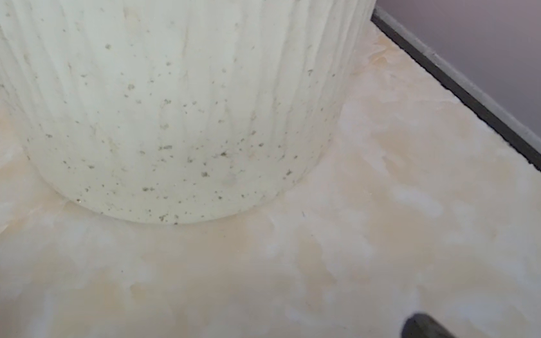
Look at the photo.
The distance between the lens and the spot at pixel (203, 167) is 20 cm.
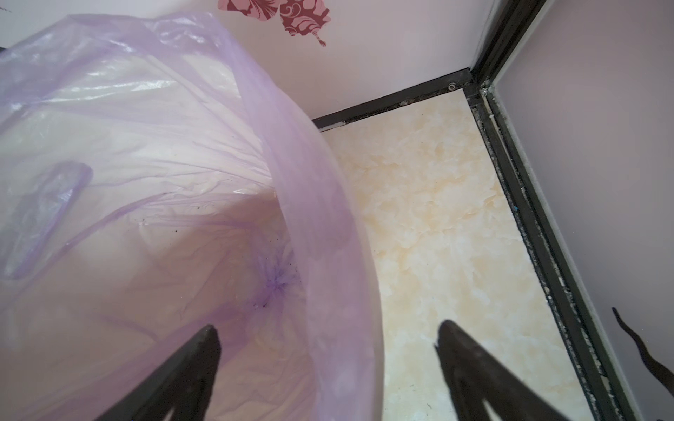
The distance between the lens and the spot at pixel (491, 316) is 32 cm.
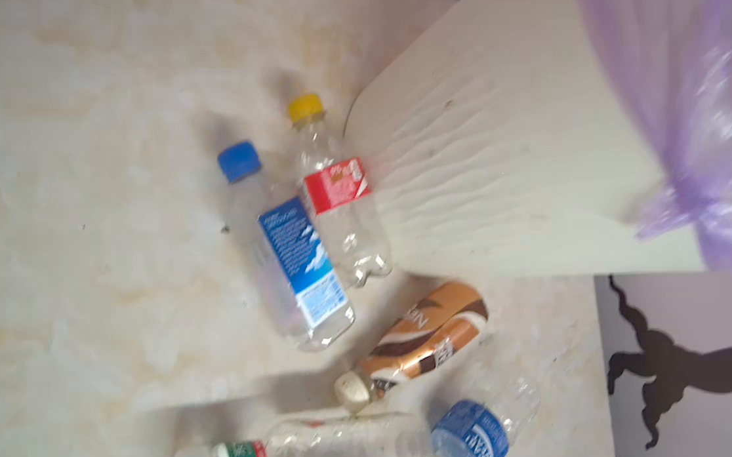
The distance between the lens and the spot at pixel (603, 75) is 22 cm.
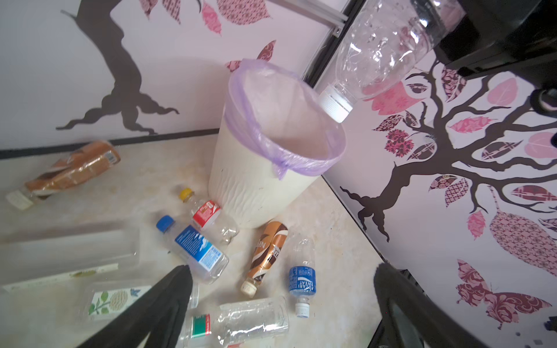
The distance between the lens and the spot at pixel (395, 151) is 64 cm.
